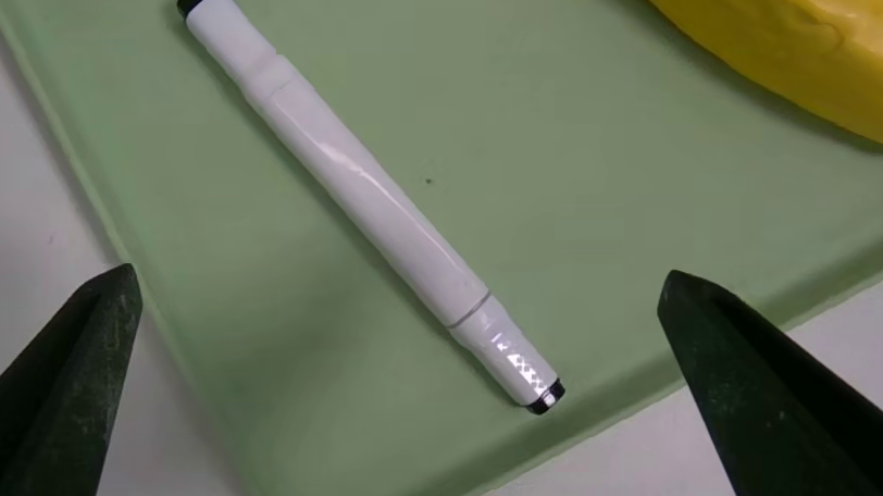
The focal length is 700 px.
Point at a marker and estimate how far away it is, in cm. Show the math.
Location: (363, 183)
Edge pixels: (348, 217), (392, 179)
Apparent span = √((392 − 348)² + (217 − 179)²) = 58 px
Actual span ≈ 1.6 cm
Distance from the camera = focal length × actual span ÷ apparent span = 700 × 1.6 ÷ 58 = 19.3 cm
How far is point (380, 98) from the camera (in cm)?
20.7
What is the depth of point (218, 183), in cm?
20.4
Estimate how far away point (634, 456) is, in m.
0.218
